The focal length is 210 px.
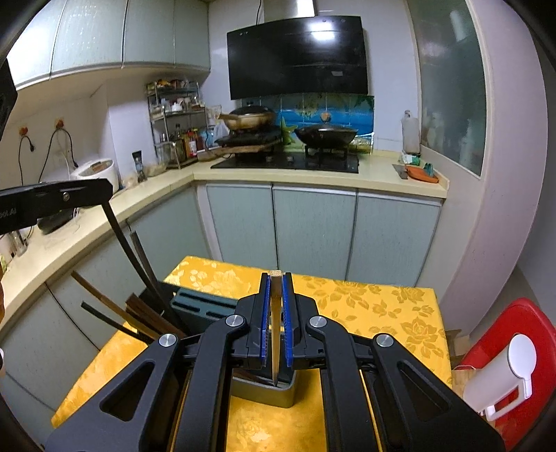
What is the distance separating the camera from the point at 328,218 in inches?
35.58

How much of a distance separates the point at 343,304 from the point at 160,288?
341 millimetres

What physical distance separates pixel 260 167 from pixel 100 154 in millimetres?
1029

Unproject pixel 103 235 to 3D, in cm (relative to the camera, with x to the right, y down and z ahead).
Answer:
(-63.1, 2.6, 59.6)

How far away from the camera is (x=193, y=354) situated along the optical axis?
64mm

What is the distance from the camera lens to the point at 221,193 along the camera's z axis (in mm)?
1035

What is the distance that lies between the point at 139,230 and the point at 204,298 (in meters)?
0.72

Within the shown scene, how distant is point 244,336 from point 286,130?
141.0cm

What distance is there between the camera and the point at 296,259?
107.4 cm

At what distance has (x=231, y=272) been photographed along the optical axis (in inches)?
20.19

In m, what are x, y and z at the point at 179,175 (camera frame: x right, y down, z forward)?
(-0.509, -0.281, 1.029)

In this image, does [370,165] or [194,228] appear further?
[194,228]

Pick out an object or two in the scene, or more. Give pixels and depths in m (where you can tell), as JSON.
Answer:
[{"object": "teal slotted block", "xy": [202, 303], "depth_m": 0.223}, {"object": "grey container", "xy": [278, 396], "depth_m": 0.193}, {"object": "white appliance", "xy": [504, 379]}, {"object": "pale wooden chopstick", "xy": [276, 313]}, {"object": "red stool", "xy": [524, 316]}]

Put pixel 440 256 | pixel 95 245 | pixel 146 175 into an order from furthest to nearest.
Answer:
pixel 146 175, pixel 440 256, pixel 95 245

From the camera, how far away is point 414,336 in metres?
0.30

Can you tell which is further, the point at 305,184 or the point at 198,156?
the point at 198,156

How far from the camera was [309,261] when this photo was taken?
1.05 m

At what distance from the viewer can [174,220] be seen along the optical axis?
3.167 ft
